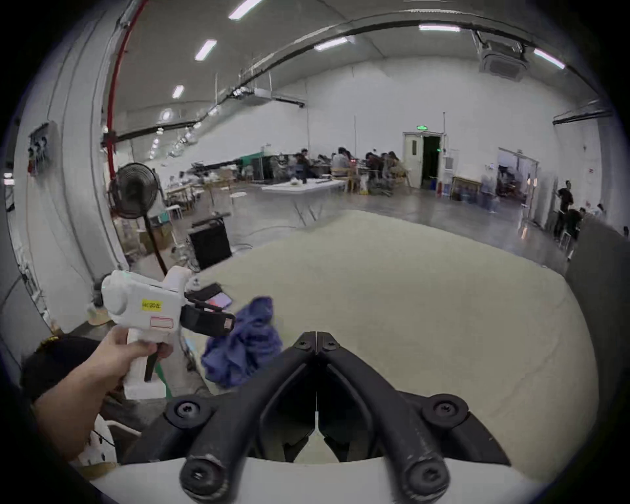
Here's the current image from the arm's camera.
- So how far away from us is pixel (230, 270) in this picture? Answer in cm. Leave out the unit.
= 80
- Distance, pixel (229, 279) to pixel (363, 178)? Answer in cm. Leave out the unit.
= 470
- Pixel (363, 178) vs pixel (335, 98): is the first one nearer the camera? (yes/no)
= Yes
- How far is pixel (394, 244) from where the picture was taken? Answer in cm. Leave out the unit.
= 96
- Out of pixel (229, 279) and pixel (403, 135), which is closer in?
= pixel (229, 279)
